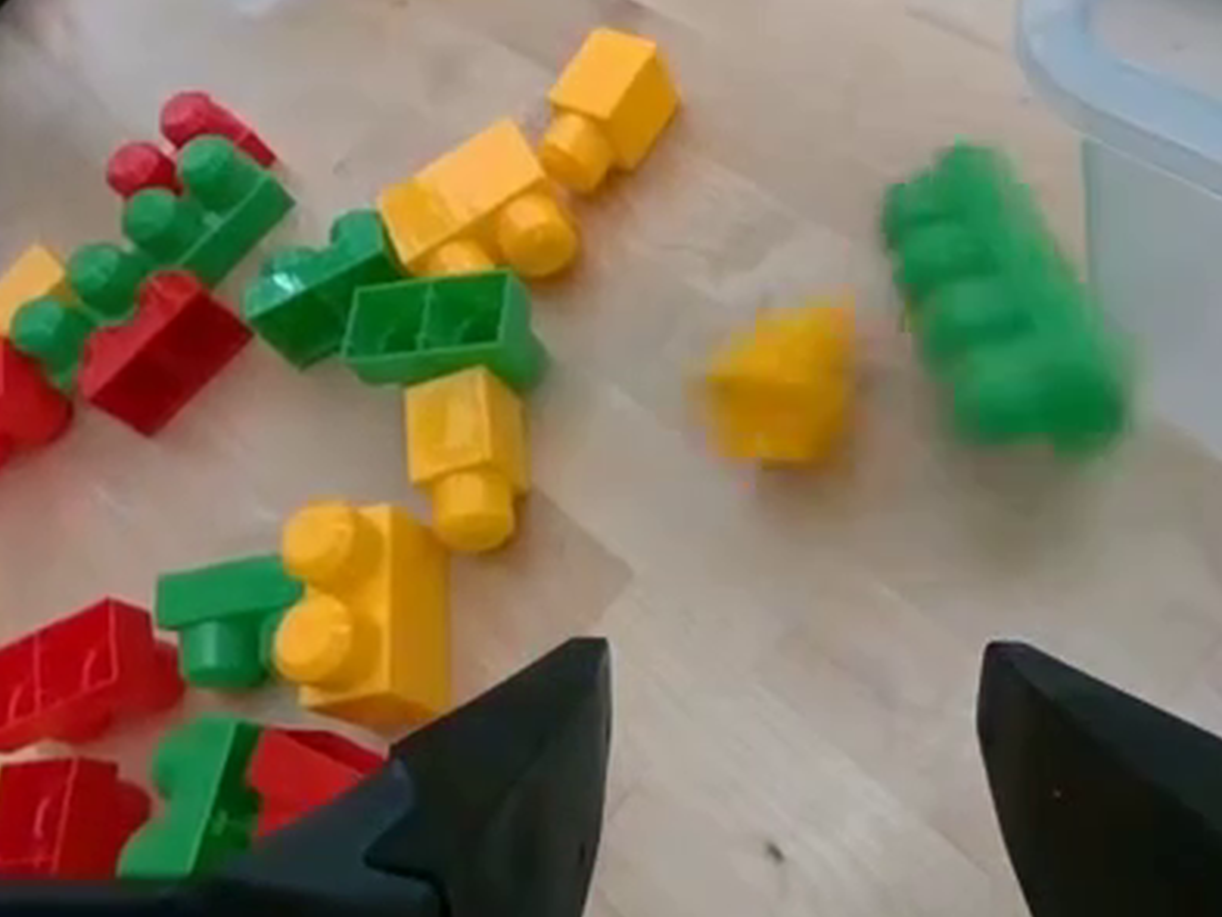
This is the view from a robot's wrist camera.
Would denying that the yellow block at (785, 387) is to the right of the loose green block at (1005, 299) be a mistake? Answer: no
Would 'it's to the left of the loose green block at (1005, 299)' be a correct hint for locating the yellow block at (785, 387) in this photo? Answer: yes
